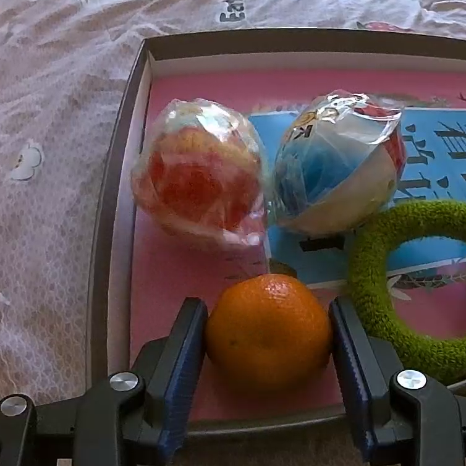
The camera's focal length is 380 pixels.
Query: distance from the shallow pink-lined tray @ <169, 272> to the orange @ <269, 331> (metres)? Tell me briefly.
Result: The orange @ <269, 331> lies at a distance from the shallow pink-lined tray @ <169, 272> of about 0.065 metres.
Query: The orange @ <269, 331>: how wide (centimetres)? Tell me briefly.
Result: The orange @ <269, 331> is approximately 3.7 centimetres in width.
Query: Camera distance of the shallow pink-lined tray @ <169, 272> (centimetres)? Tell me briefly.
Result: The shallow pink-lined tray @ <169, 272> lies at roughly 15.0 centimetres from the camera.
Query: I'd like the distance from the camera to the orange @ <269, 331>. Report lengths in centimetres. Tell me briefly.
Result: The orange @ <269, 331> is at a depth of 10.0 centimetres.
